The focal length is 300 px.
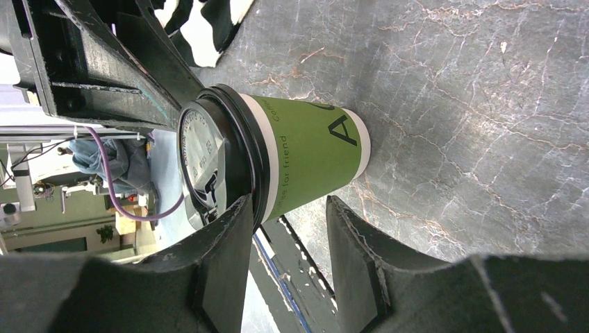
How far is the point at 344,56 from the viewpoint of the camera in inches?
9.48

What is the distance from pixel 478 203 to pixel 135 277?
0.178 metres

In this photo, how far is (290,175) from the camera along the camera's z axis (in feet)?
0.543

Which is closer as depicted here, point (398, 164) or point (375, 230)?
point (375, 230)

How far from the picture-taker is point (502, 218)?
0.520 feet

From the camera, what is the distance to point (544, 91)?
0.460 feet

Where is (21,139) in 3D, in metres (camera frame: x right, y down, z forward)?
(-0.623, -0.065, 0.684)

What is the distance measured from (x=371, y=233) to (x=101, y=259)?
76 mm

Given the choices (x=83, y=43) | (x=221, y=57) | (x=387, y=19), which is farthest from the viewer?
(x=221, y=57)

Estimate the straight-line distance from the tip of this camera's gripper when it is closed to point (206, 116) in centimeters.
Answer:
6.2

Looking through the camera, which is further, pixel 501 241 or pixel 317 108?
pixel 317 108

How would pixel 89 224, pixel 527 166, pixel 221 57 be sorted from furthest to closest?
pixel 89 224
pixel 221 57
pixel 527 166

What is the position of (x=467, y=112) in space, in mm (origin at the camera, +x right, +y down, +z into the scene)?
(99, -31, 168)

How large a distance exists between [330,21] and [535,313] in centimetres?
26.0

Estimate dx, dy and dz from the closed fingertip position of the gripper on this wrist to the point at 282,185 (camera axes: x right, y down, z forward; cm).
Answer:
(-0.4, -0.7, 1.3)

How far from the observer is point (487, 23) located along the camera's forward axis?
15.7 cm

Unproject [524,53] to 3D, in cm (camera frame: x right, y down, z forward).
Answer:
(11.3, -5.6, 14.5)

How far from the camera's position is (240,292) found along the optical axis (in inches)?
4.08

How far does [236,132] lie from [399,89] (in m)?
0.118

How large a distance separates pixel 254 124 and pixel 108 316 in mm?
126

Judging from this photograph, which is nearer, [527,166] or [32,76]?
[527,166]

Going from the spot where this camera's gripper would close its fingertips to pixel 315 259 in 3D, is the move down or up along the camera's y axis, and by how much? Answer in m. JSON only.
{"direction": "down", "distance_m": 0.072}

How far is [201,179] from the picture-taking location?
0.564 feet

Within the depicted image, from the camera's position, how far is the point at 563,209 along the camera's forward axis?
0.453 ft

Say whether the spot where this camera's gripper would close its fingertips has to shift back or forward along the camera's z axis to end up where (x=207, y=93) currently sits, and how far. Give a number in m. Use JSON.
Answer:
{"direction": "forward", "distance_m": 0.020}

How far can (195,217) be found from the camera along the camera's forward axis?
0.596ft

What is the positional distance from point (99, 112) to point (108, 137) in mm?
691
